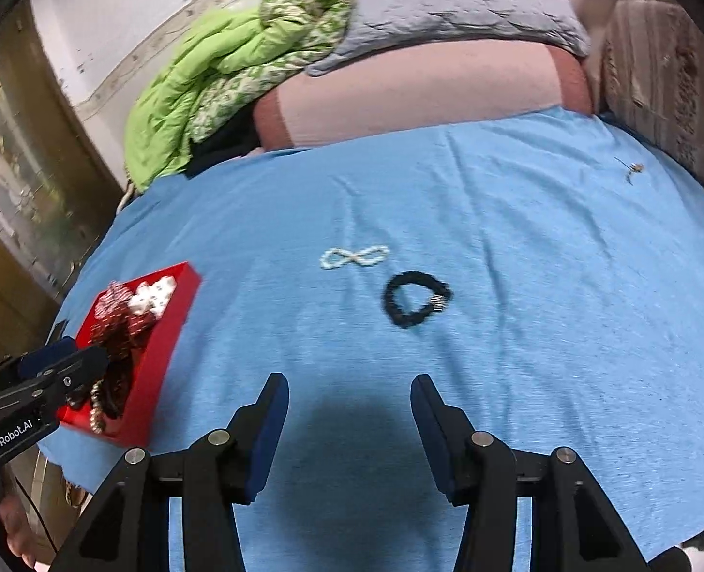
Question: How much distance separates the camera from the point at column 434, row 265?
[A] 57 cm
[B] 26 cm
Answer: [B] 26 cm

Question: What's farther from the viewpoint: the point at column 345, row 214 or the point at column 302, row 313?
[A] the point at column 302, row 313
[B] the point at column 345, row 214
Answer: [B] the point at column 345, row 214

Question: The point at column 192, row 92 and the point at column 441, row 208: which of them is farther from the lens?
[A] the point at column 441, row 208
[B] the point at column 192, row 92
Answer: [B] the point at column 192, row 92

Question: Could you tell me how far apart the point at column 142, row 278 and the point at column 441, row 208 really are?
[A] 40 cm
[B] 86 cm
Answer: [A] 40 cm

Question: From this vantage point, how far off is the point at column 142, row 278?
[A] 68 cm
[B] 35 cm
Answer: [B] 35 cm

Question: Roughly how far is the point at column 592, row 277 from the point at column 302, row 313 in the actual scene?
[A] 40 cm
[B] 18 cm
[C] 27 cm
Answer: [C] 27 cm

